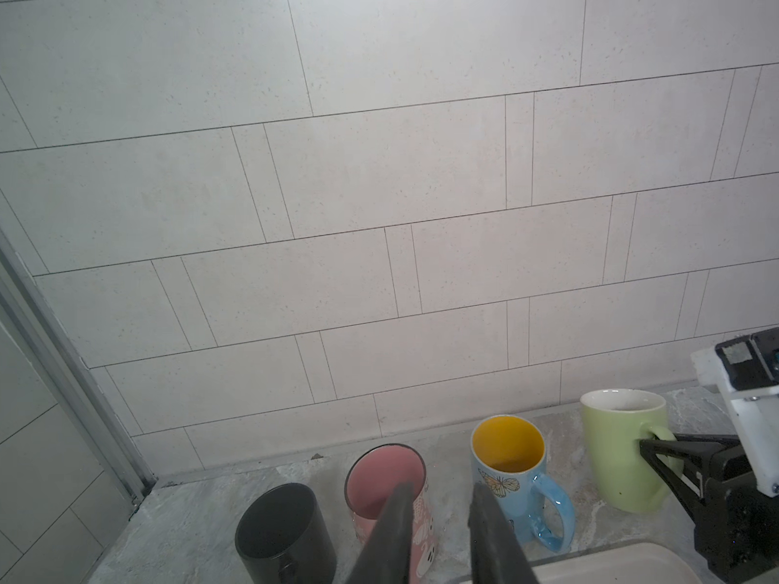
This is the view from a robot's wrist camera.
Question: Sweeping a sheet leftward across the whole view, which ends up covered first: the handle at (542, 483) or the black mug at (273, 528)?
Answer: the handle

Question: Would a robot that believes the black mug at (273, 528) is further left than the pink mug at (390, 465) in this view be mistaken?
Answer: no

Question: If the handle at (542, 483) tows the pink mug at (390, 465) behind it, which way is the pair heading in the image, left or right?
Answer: right

